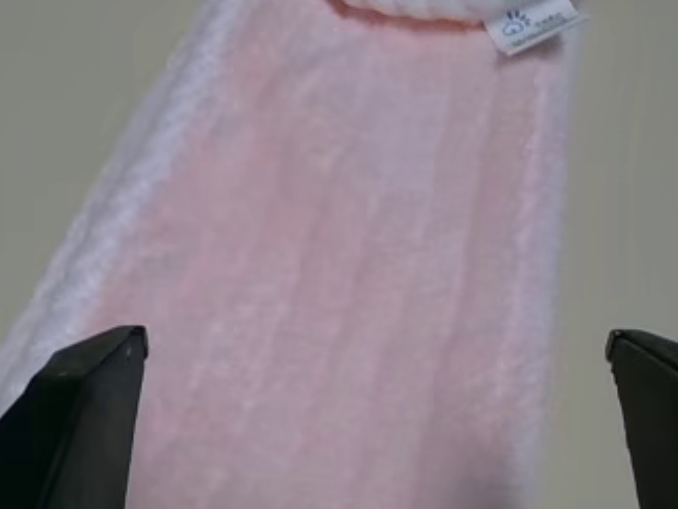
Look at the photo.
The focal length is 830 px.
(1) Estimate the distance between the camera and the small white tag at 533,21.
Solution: 26.4cm.
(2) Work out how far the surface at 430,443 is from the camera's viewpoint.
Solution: 18.2cm.
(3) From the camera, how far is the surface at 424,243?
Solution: 21.2cm.
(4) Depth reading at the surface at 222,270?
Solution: 20.2cm.
